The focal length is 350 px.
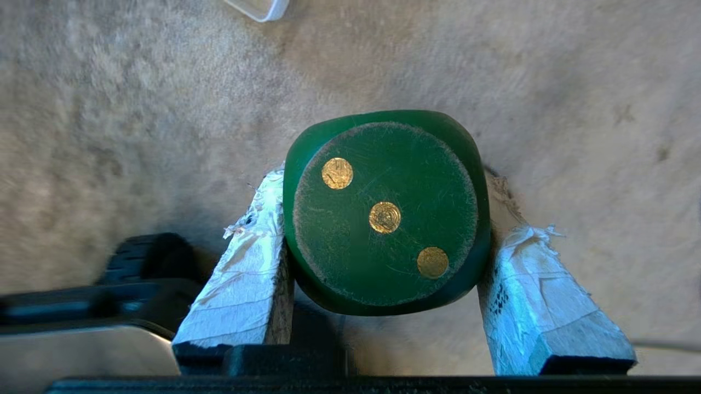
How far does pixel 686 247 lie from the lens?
1.752 feet

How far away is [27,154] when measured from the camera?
0.524 metres

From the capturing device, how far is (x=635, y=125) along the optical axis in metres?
0.470

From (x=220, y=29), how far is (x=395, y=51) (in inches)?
9.03

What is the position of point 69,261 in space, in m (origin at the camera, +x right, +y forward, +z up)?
(-0.465, 0.584, -0.102)

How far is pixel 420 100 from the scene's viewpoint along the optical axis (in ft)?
1.541

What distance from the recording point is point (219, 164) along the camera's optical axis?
514mm

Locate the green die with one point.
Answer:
(386, 214)

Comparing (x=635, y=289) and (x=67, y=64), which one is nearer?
(x=67, y=64)

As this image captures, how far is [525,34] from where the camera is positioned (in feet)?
1.431

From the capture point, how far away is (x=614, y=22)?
16.86 inches

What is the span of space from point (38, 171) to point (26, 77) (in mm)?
136

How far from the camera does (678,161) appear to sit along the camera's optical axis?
488 mm

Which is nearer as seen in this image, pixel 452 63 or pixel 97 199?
pixel 452 63

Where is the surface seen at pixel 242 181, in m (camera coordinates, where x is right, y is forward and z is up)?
(-0.157, 0.522, 0.028)

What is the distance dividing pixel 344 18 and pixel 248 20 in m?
0.124

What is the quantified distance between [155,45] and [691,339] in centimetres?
96.4

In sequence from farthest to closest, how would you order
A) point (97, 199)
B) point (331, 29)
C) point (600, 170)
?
point (97, 199)
point (600, 170)
point (331, 29)
